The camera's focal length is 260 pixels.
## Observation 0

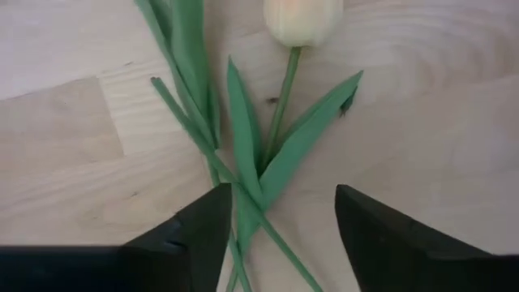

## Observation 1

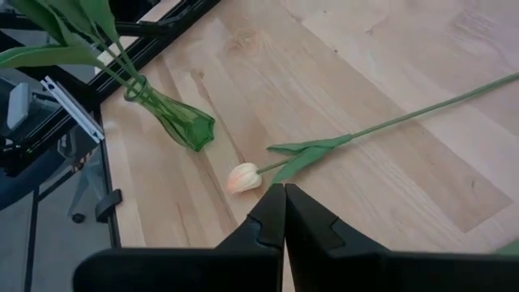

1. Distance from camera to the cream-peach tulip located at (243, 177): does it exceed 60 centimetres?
No.
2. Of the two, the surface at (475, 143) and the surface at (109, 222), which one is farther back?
The surface at (109, 222).
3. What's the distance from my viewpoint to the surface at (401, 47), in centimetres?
About 32.5 centimetres.
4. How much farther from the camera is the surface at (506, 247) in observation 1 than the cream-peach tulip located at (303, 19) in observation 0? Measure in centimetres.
10.7 centimetres.
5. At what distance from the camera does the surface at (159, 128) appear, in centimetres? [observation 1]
About 46.1 centimetres.
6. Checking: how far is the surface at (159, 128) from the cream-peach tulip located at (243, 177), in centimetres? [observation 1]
About 22.4 centimetres.
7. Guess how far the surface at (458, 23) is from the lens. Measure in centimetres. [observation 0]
About 12.2 centimetres.
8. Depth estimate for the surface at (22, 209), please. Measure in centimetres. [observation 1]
About 208.7 centimetres.
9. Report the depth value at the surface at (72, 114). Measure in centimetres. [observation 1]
About 51.0 centimetres.
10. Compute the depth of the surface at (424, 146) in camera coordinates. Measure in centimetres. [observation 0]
About 13.6 centimetres.
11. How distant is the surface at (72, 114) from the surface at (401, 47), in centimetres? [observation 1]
About 57.9 centimetres.
